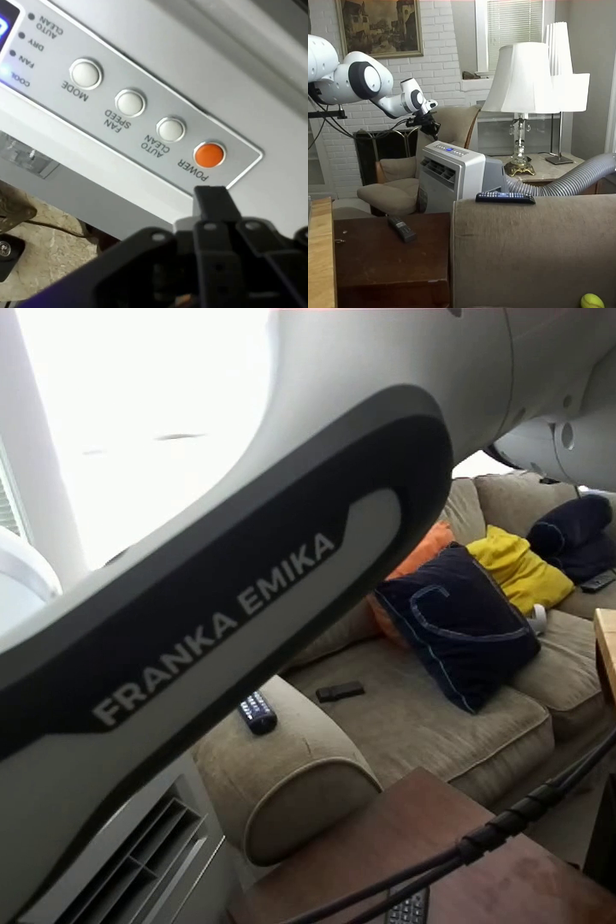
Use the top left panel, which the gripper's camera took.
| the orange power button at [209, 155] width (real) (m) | 0.018 |
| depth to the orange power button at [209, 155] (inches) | 8.2 |
